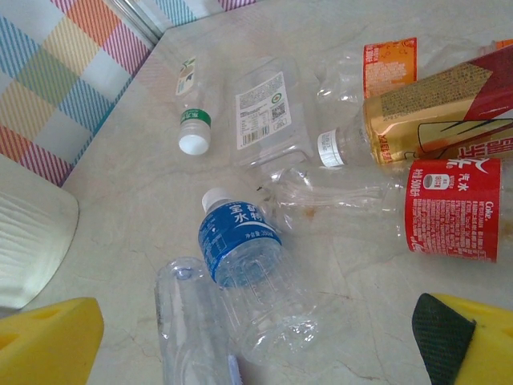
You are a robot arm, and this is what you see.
How far forward, along the gripper's axis, is the blue-labelled bottle @ (x=241, y=245) from the tips of the jaws?
Options: 13 cm | 28 cm | 126 cm | 59 cm
13 cm
How far forward of the tool tip is the red-labelled bottle @ (x=453, y=208), along the tool axis?
Options: 6 cm | 3 cm | 4 cm | 8 cm
8 cm
does the gripper need to shift left to line up with the blue-labelled bottle @ (x=241, y=245)
Options: No | Yes
Yes
